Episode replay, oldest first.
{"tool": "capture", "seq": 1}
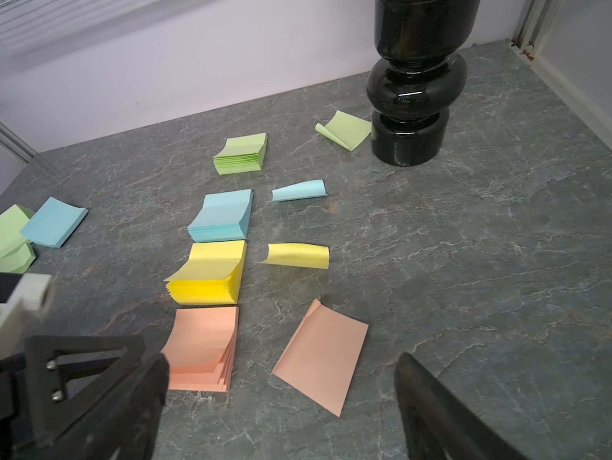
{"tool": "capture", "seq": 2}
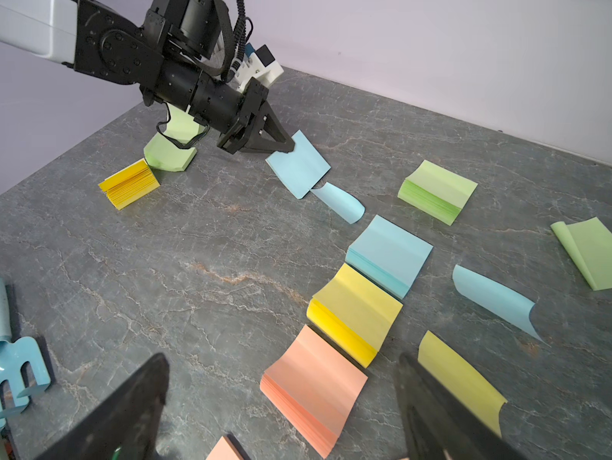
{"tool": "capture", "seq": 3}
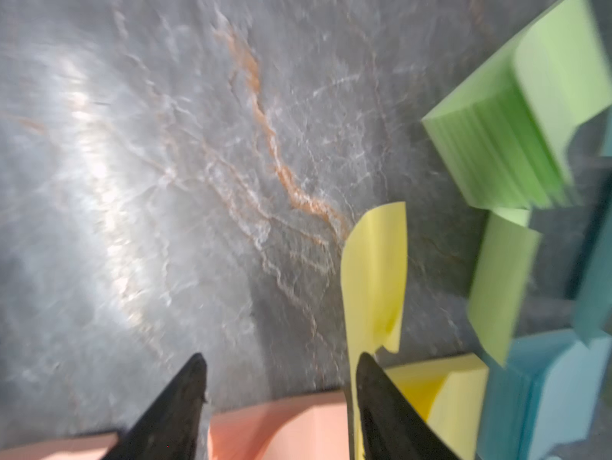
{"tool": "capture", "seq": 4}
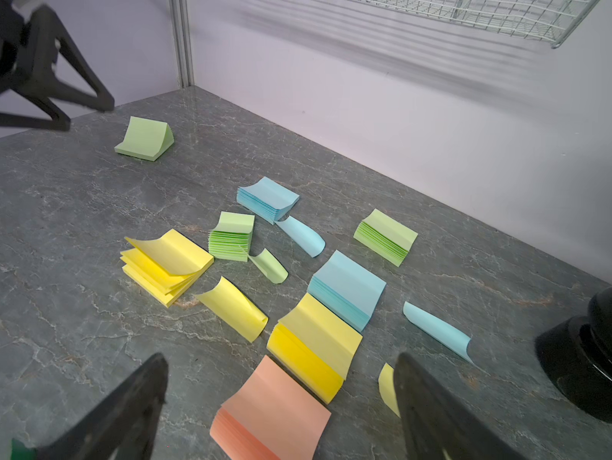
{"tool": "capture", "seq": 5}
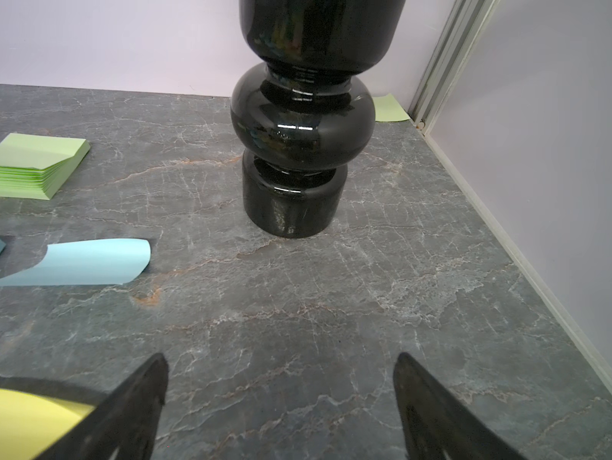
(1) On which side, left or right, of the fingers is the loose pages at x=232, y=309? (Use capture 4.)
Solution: Easy: left.
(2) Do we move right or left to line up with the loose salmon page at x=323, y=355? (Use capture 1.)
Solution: Should be right.
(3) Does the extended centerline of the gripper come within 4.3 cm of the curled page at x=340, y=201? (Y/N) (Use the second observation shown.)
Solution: N
